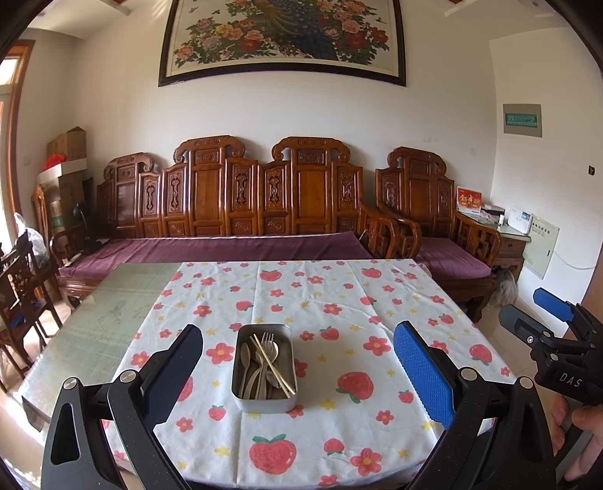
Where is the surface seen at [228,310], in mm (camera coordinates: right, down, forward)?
(-214, 189, 655)

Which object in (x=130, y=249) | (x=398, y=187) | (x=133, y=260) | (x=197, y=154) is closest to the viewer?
(x=133, y=260)

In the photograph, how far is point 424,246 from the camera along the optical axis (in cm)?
139.8

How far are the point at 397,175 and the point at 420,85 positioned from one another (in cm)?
79.8

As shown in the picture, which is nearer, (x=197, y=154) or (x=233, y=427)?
(x=233, y=427)

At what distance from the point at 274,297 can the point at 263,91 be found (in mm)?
1370

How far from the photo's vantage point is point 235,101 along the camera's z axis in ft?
4.484

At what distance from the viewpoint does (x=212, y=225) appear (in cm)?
152.5

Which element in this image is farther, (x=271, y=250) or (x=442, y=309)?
(x=271, y=250)

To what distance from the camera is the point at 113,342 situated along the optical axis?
0.462 meters

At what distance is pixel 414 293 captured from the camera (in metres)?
0.751

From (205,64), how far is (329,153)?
1.112 metres

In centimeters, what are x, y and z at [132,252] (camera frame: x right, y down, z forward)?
(-106.7, 3.4, 123.7)

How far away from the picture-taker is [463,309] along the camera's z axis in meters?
1.266

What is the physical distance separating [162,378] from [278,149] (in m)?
1.565

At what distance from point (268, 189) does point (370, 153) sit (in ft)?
2.477

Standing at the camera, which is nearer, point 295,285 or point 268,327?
point 268,327

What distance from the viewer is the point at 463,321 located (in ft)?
1.951

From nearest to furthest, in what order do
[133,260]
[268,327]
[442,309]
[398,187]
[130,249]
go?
1. [268,327]
2. [442,309]
3. [133,260]
4. [130,249]
5. [398,187]

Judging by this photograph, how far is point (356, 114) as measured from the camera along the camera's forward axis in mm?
1449

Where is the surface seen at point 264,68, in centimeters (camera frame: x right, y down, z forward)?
(-24.2, -119.7, 127.9)

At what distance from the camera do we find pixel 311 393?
41.2cm

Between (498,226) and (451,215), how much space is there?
0.420 metres
